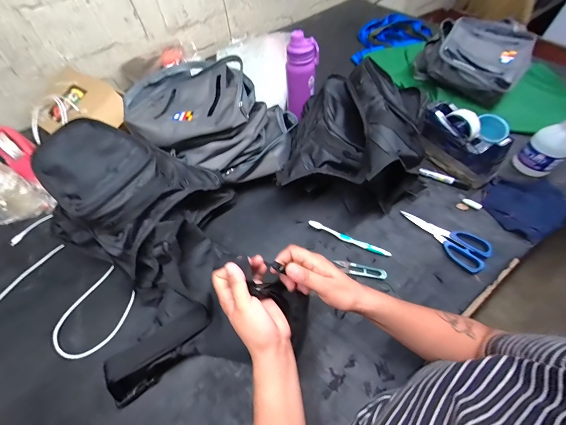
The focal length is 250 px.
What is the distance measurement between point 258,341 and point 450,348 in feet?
0.836

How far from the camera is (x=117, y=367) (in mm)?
363

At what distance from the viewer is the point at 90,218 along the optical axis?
15.69 inches

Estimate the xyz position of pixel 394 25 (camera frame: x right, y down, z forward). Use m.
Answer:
(0.434, -0.724, 0.953)

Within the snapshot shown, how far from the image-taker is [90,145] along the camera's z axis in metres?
0.459

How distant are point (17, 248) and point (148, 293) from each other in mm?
396

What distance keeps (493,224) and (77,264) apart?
0.918 meters

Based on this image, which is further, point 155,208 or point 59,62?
point 59,62

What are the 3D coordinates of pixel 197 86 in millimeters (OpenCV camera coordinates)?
(-218, -320, 626)

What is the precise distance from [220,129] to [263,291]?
0.381 meters

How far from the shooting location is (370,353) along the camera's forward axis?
0.422m

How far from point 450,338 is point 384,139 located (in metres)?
0.323

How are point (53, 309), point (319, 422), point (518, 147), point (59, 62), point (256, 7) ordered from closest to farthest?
point (319, 422), point (53, 309), point (518, 147), point (59, 62), point (256, 7)

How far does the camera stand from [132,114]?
2.000ft

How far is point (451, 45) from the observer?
0.690 m

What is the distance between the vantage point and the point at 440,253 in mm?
507

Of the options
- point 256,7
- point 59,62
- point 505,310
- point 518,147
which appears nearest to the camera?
point 518,147

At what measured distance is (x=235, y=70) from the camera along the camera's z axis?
0.596 m

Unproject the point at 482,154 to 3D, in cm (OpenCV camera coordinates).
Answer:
(43.7, -12.8, 54.0)

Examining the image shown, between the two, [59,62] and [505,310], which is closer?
[59,62]

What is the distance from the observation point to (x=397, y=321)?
1.066ft

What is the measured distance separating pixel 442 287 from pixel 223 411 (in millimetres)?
444

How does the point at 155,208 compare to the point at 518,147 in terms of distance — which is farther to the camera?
the point at 518,147
